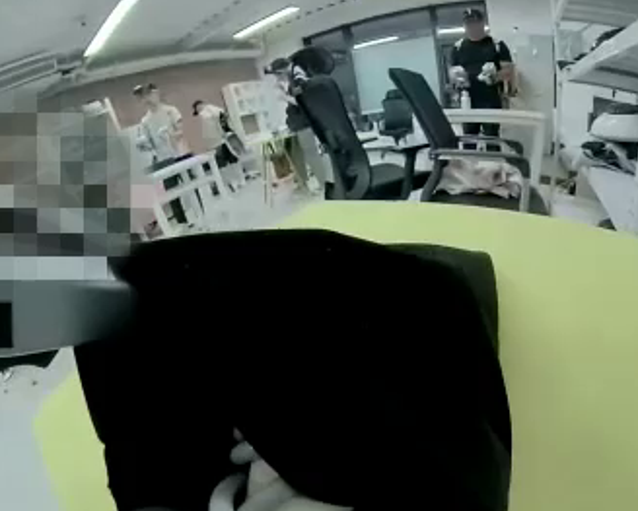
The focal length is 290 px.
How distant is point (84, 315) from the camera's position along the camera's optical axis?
8.1cm

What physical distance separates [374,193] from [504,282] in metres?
1.35

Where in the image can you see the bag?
[331,375]

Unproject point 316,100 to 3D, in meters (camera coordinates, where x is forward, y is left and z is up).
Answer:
(1.466, 0.005, 0.768)

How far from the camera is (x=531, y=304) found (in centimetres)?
25.6

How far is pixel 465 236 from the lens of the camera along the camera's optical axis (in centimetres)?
39.8

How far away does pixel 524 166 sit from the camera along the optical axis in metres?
0.96

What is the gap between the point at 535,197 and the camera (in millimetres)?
1196

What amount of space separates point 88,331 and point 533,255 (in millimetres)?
418

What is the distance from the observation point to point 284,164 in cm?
382.3

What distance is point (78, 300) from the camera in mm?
78

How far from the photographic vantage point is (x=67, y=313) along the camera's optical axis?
0.249ft

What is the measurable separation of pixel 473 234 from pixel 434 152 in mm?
835

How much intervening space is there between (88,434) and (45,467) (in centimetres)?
6.0

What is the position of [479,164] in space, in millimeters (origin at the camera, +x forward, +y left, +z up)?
(1232, -671, 415)
